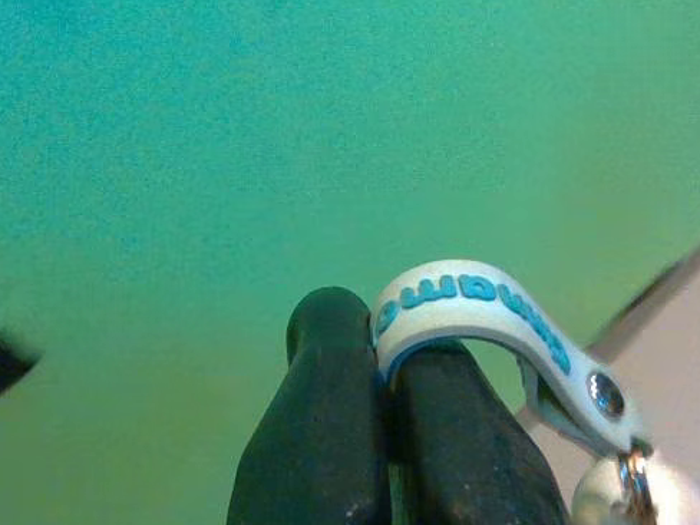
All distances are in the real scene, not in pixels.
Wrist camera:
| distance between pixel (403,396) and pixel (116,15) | 0.149 meters |
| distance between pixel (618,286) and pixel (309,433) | 0.372 meters |
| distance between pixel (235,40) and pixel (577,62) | 0.183 meters |
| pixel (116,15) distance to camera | 0.166 meters |
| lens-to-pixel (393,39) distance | 0.223 meters |
